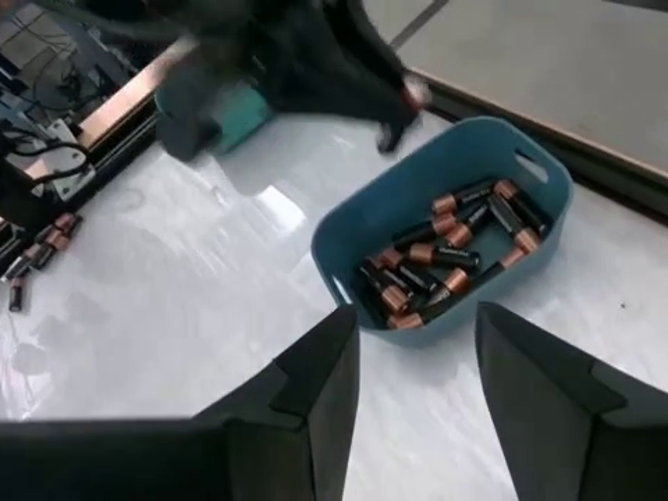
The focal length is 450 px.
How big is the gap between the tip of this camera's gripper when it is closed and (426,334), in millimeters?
174

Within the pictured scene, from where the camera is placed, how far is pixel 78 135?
67.3 cm

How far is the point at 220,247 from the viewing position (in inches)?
17.16

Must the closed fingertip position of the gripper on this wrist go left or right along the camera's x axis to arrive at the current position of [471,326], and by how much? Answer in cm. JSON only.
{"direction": "right", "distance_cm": 7.0}

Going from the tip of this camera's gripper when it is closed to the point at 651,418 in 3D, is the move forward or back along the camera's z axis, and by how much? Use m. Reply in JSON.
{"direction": "back", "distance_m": 0.056}

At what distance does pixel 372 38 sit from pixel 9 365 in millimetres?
480

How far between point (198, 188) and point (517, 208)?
0.337 m

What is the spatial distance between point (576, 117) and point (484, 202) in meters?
1.282

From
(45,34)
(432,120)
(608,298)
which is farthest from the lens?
(45,34)

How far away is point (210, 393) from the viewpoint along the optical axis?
356 mm

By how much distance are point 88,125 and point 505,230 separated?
635 millimetres

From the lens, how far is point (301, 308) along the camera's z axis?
1.180 feet

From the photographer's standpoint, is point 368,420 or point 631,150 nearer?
point 368,420

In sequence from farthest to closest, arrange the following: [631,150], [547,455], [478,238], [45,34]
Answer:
1. [45,34]
2. [631,150]
3. [478,238]
4. [547,455]

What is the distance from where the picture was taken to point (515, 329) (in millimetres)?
84

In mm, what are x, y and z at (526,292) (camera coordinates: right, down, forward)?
(127, 28, 285)

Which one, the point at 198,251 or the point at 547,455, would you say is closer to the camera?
the point at 547,455

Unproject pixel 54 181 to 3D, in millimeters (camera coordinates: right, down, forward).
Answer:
(-339, -84, 580)

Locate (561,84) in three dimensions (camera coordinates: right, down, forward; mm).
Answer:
(767, -561, 1437)

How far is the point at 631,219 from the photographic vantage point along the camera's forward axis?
0.278 metres

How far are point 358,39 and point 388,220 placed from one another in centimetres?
13.4

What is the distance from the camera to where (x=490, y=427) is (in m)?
0.256

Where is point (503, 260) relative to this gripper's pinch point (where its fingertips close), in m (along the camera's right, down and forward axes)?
(0.091, -0.011, 0.181)

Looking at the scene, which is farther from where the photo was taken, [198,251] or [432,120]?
[198,251]

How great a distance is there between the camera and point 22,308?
1.701 feet

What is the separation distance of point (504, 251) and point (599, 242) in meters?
0.061

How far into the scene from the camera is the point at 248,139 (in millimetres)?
504
